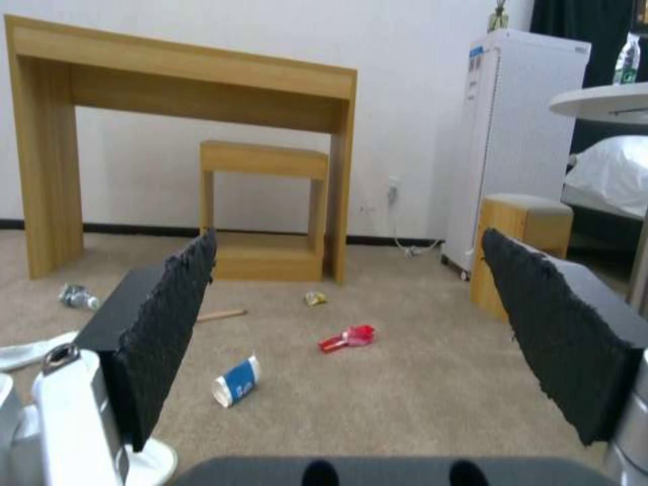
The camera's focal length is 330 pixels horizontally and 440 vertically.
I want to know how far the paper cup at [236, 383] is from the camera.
2.9 ft
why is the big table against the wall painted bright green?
it isn't green, the table against the wall is a light wood colour.
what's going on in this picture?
a gripper with two dark jaws is facing a carpeted room with litter on the floor, wooden furniture against a white wall and a tall white appliance on the right.
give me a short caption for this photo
robot gripper facing a littered carpet
